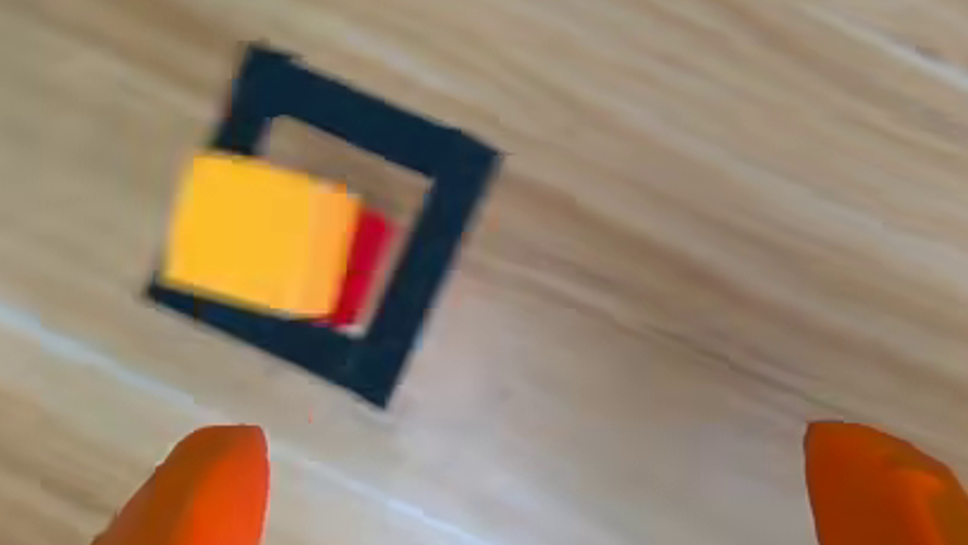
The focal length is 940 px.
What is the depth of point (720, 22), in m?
0.324
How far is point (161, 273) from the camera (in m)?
0.352
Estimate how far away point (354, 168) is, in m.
0.341
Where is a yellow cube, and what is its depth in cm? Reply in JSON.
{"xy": [264, 230], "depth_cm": 26.4}
